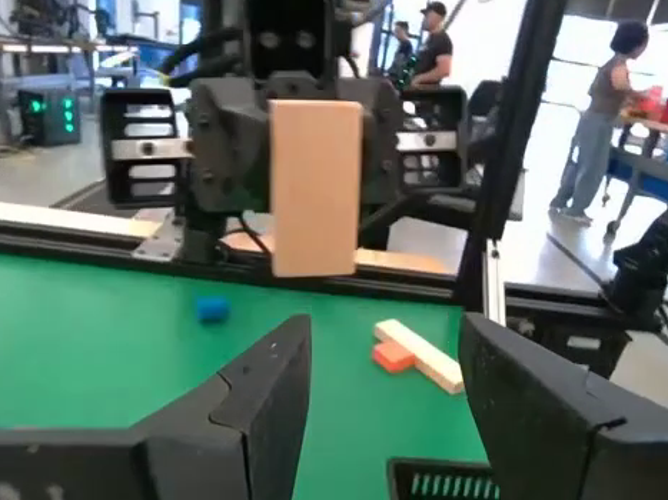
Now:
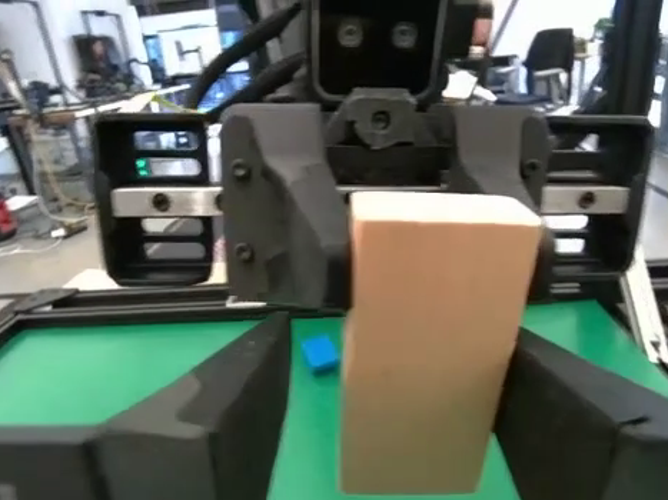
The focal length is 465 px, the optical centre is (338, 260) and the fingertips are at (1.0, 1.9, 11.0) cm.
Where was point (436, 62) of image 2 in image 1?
[328, 57]
